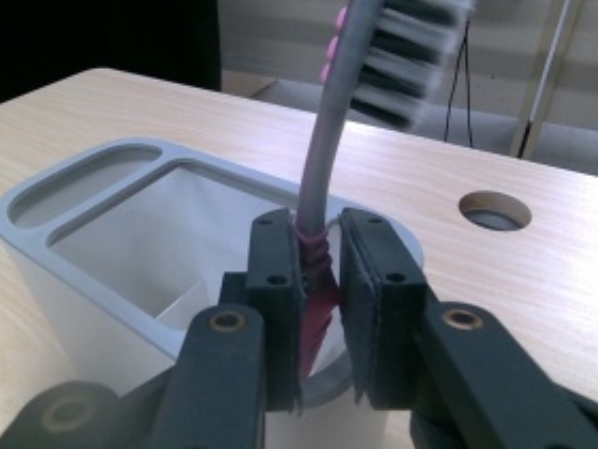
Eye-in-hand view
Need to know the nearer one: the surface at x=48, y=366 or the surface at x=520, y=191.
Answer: The surface at x=48, y=366 is closer to the camera.
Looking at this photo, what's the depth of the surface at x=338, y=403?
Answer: Around 9.5 centimeters.
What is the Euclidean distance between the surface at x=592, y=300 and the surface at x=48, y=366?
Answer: About 31.0 centimeters, straight-line.
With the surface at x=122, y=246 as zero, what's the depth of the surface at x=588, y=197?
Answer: The gap is 16.1 centimeters.
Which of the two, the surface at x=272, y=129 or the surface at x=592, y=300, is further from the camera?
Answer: The farther one is the surface at x=272, y=129.
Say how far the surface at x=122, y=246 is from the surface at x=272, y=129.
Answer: My estimate is 29.1 centimeters.
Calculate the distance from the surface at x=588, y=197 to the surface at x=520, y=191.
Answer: Close to 4.7 centimeters.
